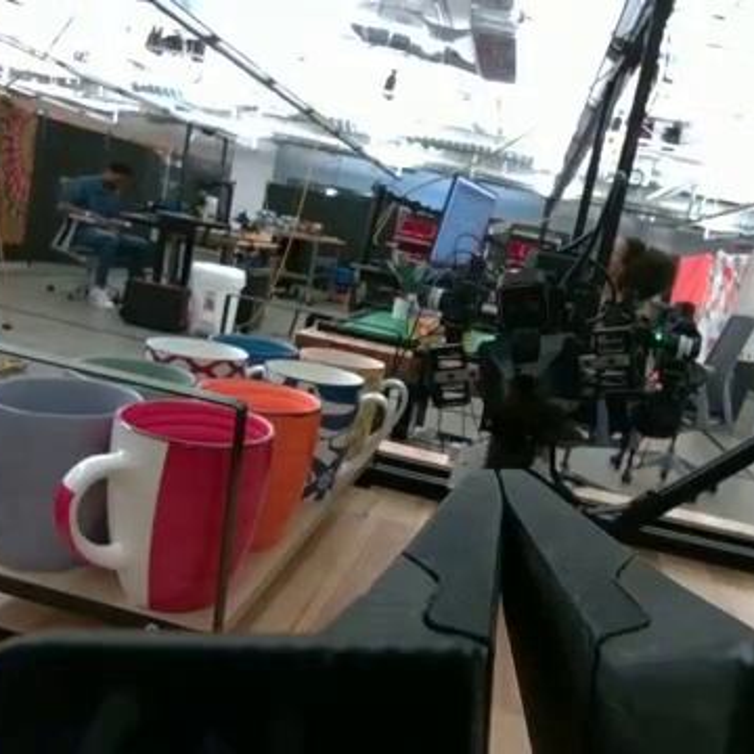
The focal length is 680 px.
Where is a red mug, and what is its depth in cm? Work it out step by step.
Location: (166, 468)
Edge pixels: (130, 599), (153, 401)
Size in pixels = √((153 − 130)² + (599 − 401)²) = 199 px
Physical size ≈ 11.1 cm
Distance = focal length × physical size ÷ size in pixels = 680 × 11.1 ÷ 199 = 37.9 cm
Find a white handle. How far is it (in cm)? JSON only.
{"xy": [105, 463], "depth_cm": 34.8}
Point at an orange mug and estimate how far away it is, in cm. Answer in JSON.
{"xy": [292, 407], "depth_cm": 48.6}
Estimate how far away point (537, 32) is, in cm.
445.6
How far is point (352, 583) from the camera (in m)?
0.542
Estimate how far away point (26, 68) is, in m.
4.632
